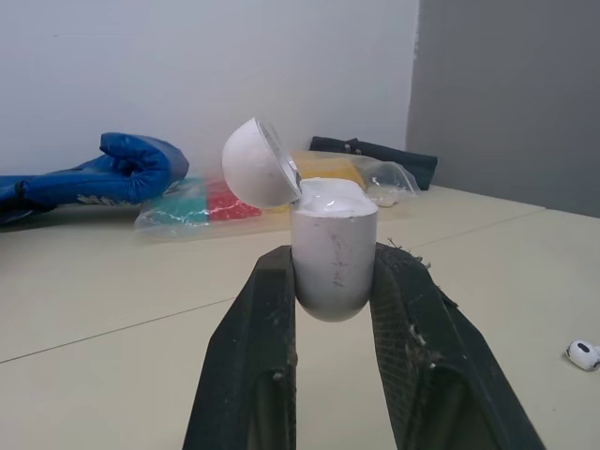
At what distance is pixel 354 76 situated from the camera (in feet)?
2.702

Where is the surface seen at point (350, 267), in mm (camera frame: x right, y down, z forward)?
(11, 10, 81)

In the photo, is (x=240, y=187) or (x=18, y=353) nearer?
(x=240, y=187)

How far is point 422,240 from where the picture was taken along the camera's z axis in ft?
1.358

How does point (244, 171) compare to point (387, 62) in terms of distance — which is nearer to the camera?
point (244, 171)

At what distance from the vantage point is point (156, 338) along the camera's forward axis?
231 mm

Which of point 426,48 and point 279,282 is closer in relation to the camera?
point 279,282

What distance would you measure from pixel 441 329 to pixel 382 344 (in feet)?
0.060

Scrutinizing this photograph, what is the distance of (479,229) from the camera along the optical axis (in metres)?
0.454

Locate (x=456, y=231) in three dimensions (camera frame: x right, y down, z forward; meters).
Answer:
(0.196, 0.008, 0.447)

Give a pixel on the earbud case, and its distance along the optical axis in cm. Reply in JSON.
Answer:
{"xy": [333, 258], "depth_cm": 7.9}

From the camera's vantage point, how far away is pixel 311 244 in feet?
0.263

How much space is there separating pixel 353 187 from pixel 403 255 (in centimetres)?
2.1

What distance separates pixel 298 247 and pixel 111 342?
202 millimetres

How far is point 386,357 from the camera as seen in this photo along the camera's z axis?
7.3 cm

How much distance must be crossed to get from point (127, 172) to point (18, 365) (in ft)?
1.187

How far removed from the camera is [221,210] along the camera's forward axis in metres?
0.484

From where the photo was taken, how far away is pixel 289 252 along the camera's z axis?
0.290 ft
